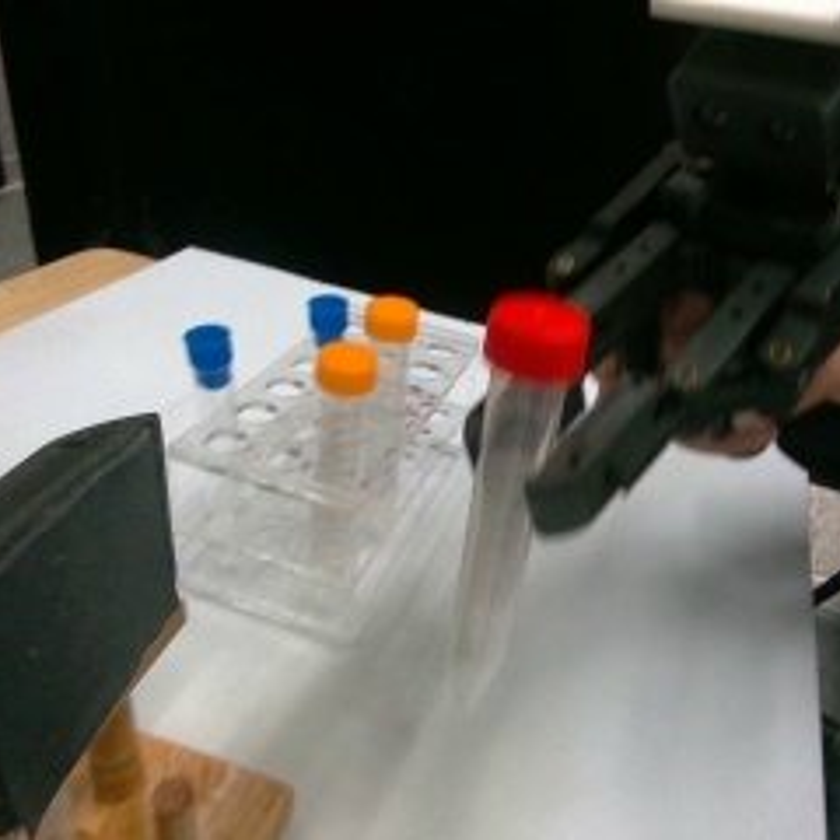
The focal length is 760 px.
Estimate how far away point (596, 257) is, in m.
0.212
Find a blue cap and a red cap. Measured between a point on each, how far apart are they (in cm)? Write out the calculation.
Blue cap: pixel (327, 306), depth ≈ 30.4 cm
Red cap: pixel (537, 341), depth ≈ 15.1 cm
Offset in the image plane ≈ 7.2 cm
Depth offset = 30.4 - 15.1 = 15.3 cm
Total distance = √(offset in the image plane² + depth offset²) = √(7.2² + 15.3²) = 16.9 cm
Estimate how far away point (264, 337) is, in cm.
52.2
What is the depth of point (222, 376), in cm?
27.5
